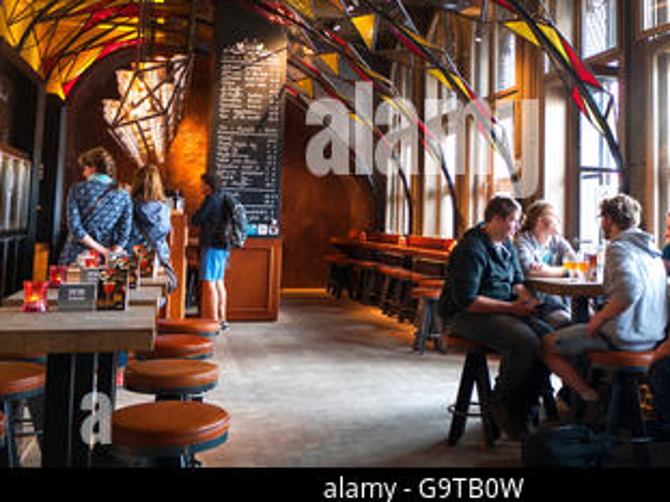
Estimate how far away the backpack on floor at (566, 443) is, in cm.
308.0
